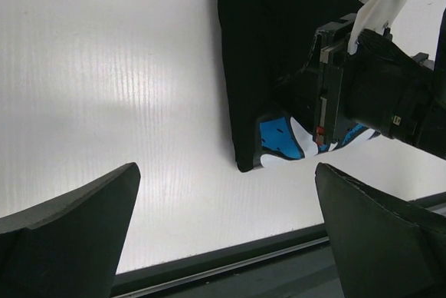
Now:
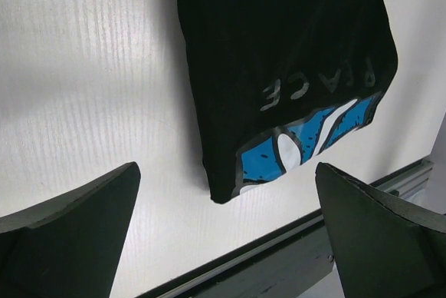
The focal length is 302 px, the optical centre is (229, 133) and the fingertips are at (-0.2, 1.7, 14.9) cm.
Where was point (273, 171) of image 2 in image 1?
[291, 148]
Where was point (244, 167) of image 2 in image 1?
[262, 135]
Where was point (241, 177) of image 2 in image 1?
[259, 143]
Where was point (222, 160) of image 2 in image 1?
[242, 122]
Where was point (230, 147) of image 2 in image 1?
[249, 114]
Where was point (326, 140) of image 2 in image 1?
[340, 140]
